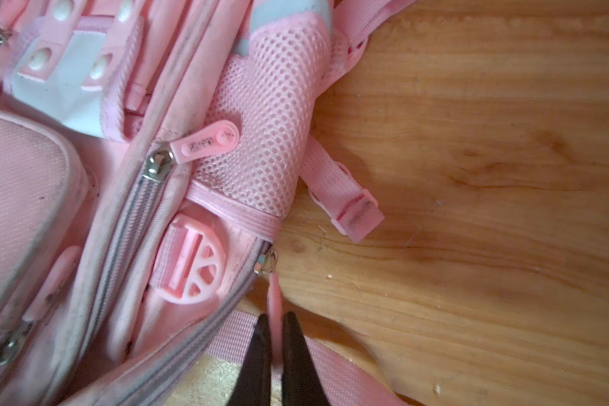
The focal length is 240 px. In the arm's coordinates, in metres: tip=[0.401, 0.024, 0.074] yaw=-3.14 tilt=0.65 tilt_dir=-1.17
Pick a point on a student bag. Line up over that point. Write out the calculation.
Student bag: at (14, 184)
Going straight down, the gripper lands at: (300, 285)
Offset right in the picture ~ -0.111 m
Offset up in the picture ~ 0.052 m
Picture right, in the arm's axes = (cos(yaw), sin(yaw)) = (cos(-3.14), sin(-3.14)) = (-1.000, -0.002)
Picture up, in the arm's axes = (-sin(yaw), cos(yaw)) = (0.002, -1.000)
Move = offset right * picture right + offset up * picture up = -0.111 * (-1.000, -0.002) + 0.052 * (0.002, -1.000) = (0.111, -0.052) m
Target = tip + move = (0.401, 0.024) + (0.111, -0.052) = (0.512, -0.028) m
Distance to move = sqrt(0.111**2 + (-0.052)**2) = 0.123 m
Lined up before the move (within 0.02 m)? 0.123 >= 0.02, so no
